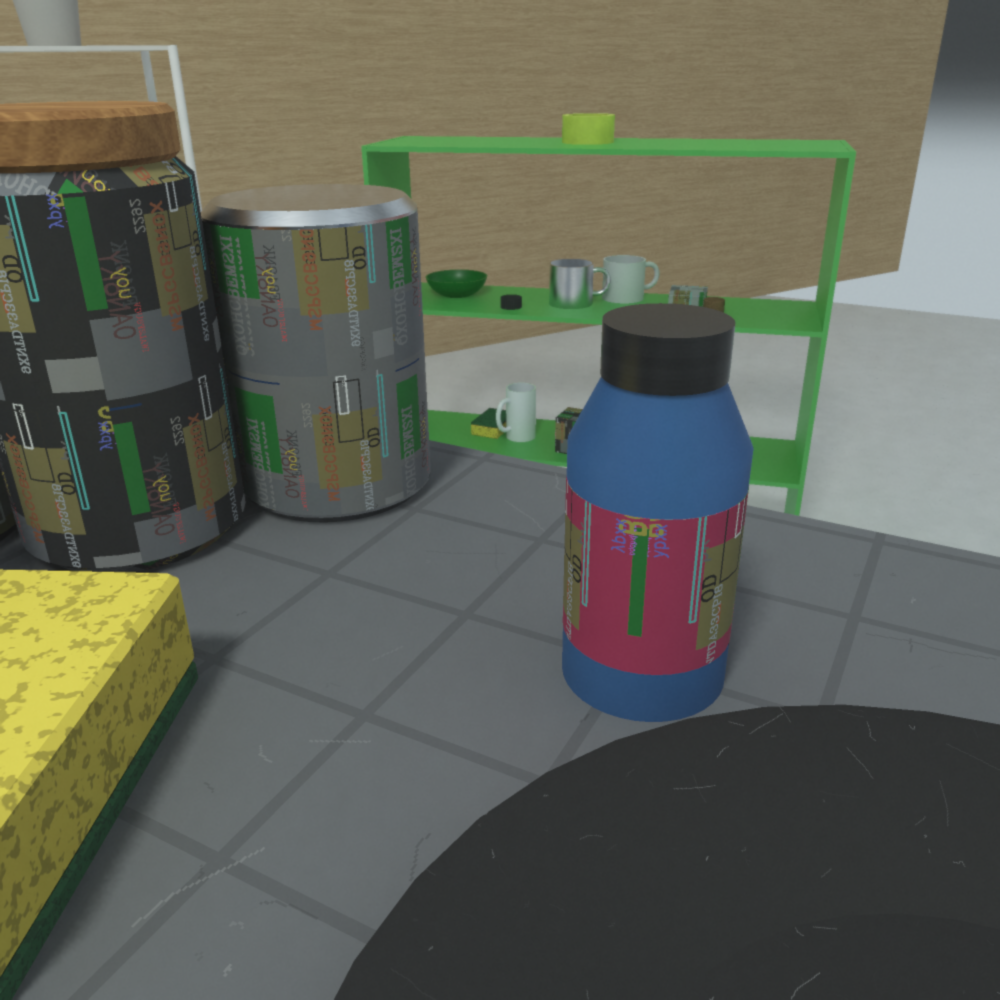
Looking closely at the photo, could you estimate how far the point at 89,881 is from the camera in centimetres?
18.5

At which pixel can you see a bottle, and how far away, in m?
(655, 516), 0.202 m

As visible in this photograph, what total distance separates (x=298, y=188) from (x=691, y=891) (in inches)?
10.59

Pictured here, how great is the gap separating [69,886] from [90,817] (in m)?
0.014

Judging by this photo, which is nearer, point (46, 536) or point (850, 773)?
point (850, 773)

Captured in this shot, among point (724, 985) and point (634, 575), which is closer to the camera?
point (724, 985)

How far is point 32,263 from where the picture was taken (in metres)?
0.245

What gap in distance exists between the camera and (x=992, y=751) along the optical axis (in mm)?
194

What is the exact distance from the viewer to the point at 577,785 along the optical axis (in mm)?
186

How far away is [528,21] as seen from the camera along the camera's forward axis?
3255mm

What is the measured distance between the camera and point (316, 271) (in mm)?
284

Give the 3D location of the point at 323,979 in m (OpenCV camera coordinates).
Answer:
(-0.033, 0.089, 0.165)

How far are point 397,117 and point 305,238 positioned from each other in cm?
314.8

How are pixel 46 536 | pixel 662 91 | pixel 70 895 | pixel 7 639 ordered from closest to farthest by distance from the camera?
1. pixel 70 895
2. pixel 7 639
3. pixel 46 536
4. pixel 662 91

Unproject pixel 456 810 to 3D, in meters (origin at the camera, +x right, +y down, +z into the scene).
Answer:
(-0.010, 0.070, 0.202)

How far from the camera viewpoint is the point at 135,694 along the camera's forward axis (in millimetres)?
207

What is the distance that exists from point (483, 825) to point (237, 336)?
19.3 centimetres

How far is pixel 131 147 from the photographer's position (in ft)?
0.819
